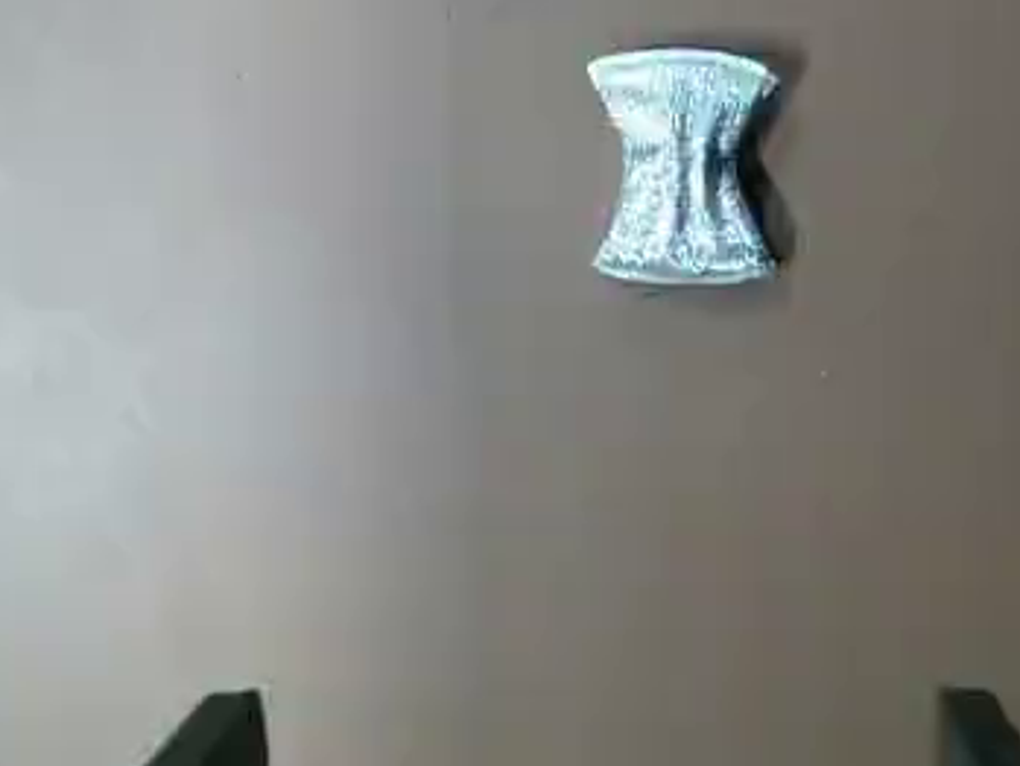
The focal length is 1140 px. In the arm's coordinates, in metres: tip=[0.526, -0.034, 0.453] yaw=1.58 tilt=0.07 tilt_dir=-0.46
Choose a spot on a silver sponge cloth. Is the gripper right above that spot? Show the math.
Silver sponge cloth: pixel (679, 103)
Spot straight below the gripper: (685, 263)
Error right in the image ≈ -0.002 m
Error up in the image ≈ 0.081 m
Image right, in the arm's axes = (cos(yaw), sin(yaw)) = (cos(1.58), sin(1.58)) = (-0.009, 1.000)
Image up, in the arm's axes = (-sin(yaw), cos(yaw)) = (-1.000, -0.009)
Move = error right × image right + error up × image up = -0.002 × (-0.009, 1.000) + 0.081 × (-1.000, -0.009) = (-0.081, -0.003) m
Target = tip + move = (0.526, -0.034) + (-0.081, -0.003) = (0.445, -0.037) m
Distance to move = √((-0.081)² + (-0.003)²) = 0.081 m
Lined up (within 0.02 m)? 0.081 ≥ 0.02, so no
